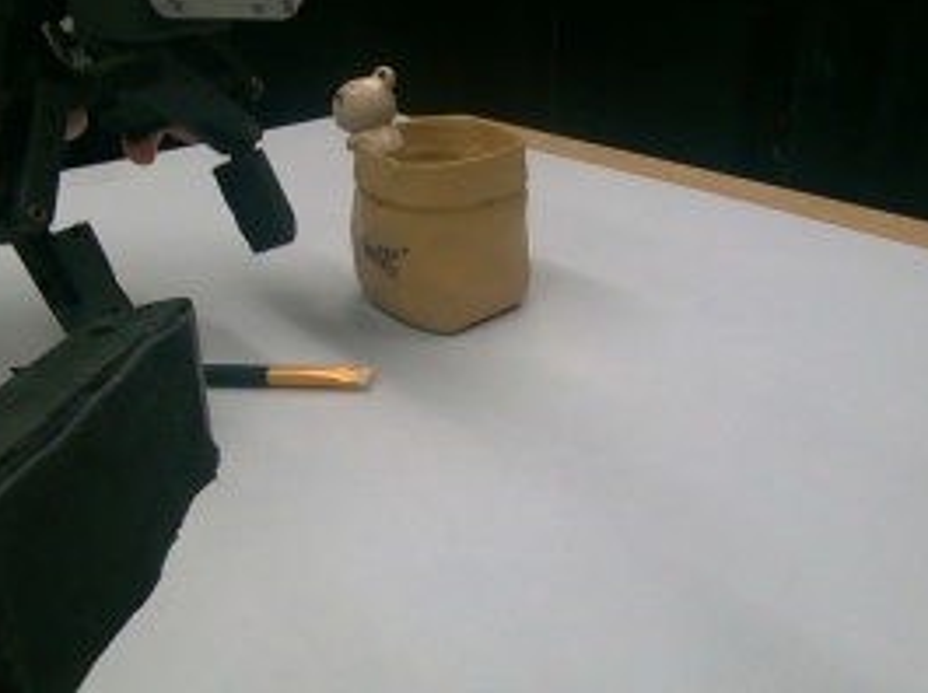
- What's the minimum gripper opening that fits around the small tan pot? A rough figure will do.
- Around 8 centimetres.
- How far are the pen located at (232, 376) and the small tan pot located at (439, 194) from each other? A rough figure will do.
- Around 11 centimetres.
